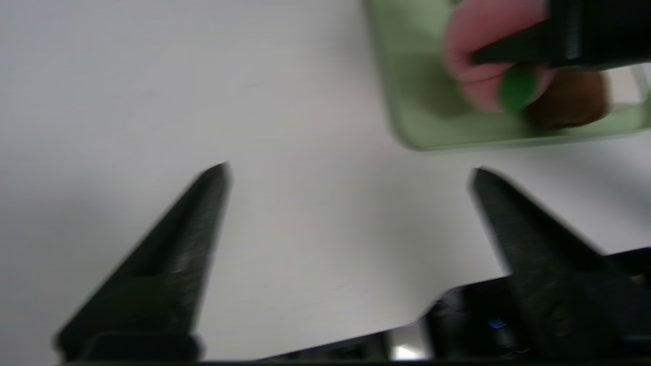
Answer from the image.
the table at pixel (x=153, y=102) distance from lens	12 inches
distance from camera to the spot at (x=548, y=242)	3 inches
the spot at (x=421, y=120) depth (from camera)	14 inches
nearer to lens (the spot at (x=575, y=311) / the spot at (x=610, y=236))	The spot at (x=575, y=311)
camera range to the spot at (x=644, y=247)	15 inches
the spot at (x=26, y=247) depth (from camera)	10 inches
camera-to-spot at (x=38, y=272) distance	10 inches
